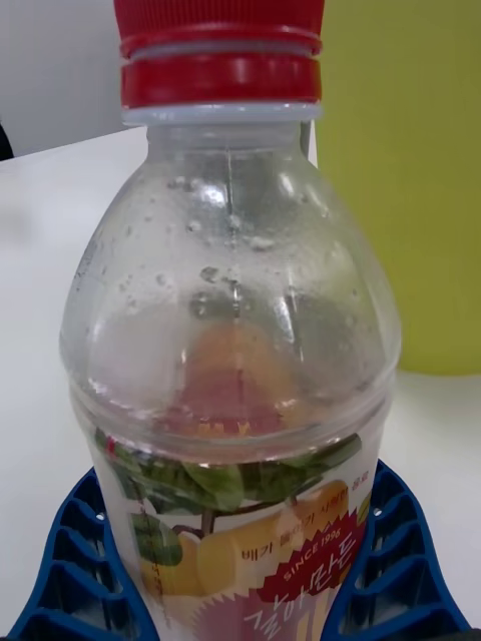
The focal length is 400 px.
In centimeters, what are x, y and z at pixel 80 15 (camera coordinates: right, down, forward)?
(-50.7, -100.5, 126.8)

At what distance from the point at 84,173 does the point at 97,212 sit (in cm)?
22.9

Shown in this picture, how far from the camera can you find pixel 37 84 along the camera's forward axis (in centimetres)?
135.5

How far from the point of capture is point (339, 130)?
8.05 inches

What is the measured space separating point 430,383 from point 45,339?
308 mm

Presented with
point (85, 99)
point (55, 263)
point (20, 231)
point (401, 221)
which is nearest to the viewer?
point (401, 221)

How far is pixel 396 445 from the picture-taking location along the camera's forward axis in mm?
230

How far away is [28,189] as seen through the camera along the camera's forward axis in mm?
698

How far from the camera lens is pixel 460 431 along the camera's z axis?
0.234 metres

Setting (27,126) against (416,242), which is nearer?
(416,242)

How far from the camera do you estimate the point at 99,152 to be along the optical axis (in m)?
0.886

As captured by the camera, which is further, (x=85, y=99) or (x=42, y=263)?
(x=85, y=99)

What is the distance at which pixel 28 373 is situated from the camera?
1.004ft

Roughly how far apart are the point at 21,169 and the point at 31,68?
79.0 cm

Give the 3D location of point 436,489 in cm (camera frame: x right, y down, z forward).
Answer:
(10.6, 8.8, 20.7)

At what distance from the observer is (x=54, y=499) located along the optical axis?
0.220 metres

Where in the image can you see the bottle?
(230, 351)

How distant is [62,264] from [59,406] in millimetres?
234
